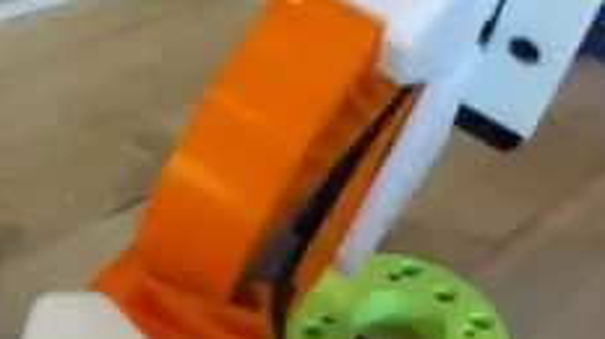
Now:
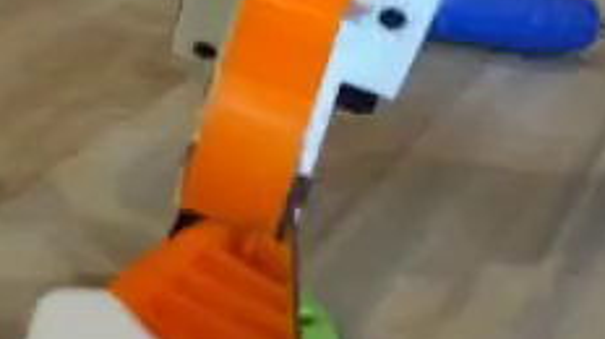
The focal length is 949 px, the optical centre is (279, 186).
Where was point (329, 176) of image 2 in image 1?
[517, 187]
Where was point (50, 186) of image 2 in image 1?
hidden
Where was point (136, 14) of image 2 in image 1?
hidden
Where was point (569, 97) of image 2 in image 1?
out of view
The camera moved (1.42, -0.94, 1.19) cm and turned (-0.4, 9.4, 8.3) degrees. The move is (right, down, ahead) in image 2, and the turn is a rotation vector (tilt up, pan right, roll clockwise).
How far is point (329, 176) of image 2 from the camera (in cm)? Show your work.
Same point in image 1: (517, 187)
Lens distortion: small
Corrected for the turn = (517, 187) rotated by (0.4, -9.4, -8.3) degrees = (354, 158)
Parallax in x = 354 - 329 = 25 px
Pixels from centre = 354 - 279 = 75 px
Depth = (focal length * move right - pixels from centre * move ahead) / parallax = (949 * 1.42 - 75 * 1.19) / 25 = (1347.58 - 89.25) / 25 = 1258.33 / 25 = 50.3 cm
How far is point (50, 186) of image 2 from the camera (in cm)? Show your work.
Same point in image 1: hidden, so can't triangulate
Depth by eye: about 47.8 cm
